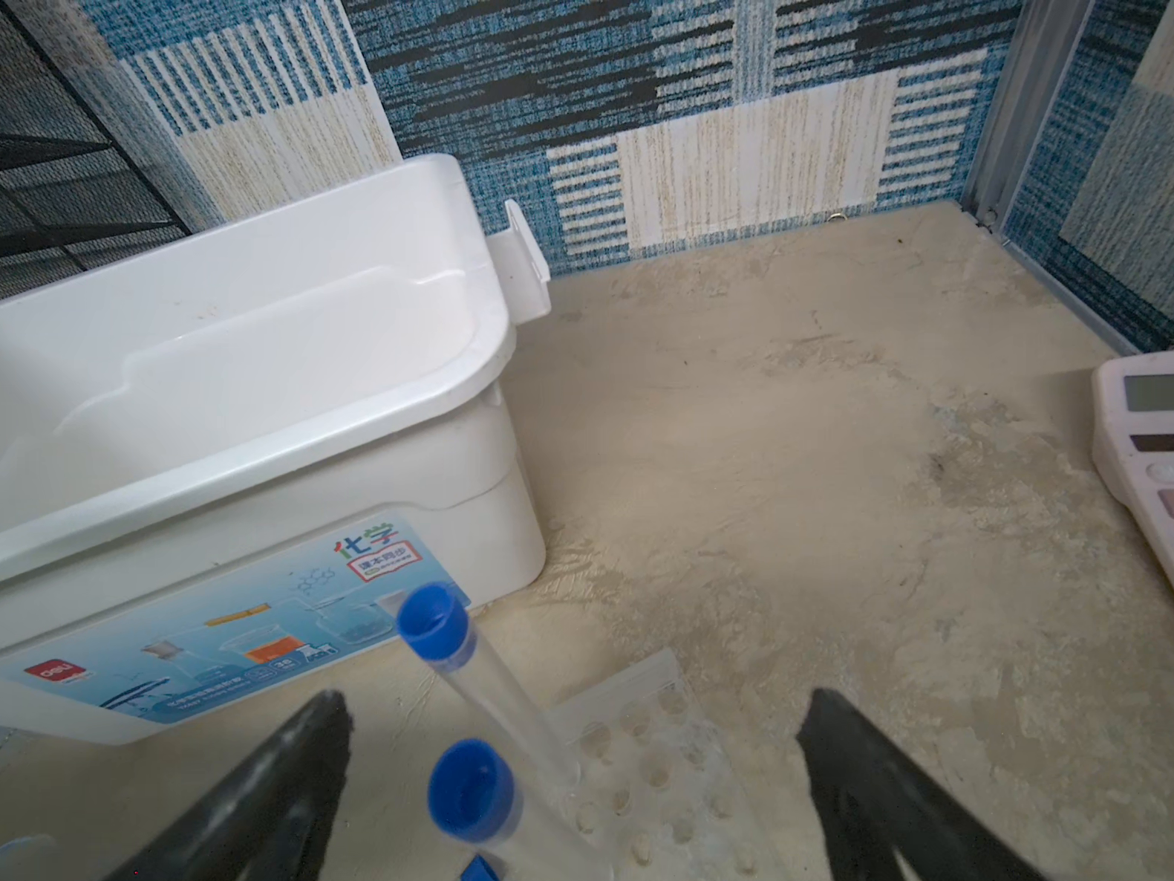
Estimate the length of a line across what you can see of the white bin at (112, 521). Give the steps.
Actual span ≈ 26.2 cm
Edge pixels: (130, 259), (277, 683)
Span in the image = √((277 - 130)² + (683 - 259)²) = 449 px
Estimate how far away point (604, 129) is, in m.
0.481
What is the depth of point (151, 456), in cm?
37.9
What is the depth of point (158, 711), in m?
0.269
